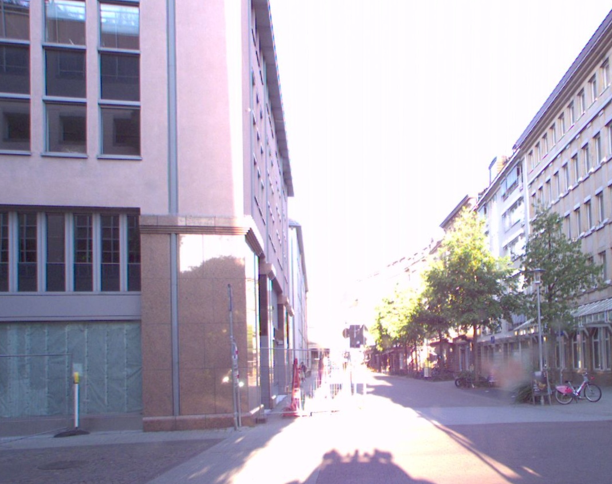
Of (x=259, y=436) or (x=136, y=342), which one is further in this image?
(x=136, y=342)

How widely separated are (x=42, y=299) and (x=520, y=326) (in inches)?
1224

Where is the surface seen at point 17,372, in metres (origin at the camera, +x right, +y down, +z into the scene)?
(-7.17, 3.31, 14.59)

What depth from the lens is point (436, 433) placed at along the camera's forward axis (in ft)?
38.1

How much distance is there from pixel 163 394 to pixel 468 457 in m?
8.62

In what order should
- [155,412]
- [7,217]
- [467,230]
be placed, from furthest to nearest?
[467,230] → [7,217] → [155,412]

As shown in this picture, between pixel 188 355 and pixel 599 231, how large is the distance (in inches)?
893

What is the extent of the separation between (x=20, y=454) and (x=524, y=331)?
102ft

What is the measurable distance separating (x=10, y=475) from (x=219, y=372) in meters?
6.02

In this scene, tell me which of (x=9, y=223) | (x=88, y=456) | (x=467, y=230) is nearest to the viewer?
(x=88, y=456)

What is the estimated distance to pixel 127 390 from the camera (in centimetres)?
1470

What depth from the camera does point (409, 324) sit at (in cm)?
5931

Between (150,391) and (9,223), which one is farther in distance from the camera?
(9,223)

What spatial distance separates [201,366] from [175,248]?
308cm

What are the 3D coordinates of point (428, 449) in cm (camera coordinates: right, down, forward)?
(223, 369, 945)

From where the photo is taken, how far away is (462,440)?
10225 millimetres

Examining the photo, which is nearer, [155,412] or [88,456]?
[88,456]

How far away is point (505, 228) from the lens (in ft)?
150

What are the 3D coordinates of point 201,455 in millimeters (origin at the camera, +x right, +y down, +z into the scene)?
(-1906, 3849, 9937)

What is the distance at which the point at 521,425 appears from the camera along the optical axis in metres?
12.5

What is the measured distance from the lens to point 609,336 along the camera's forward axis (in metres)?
26.5

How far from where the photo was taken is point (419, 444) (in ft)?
33.2

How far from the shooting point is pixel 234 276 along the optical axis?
1510 cm
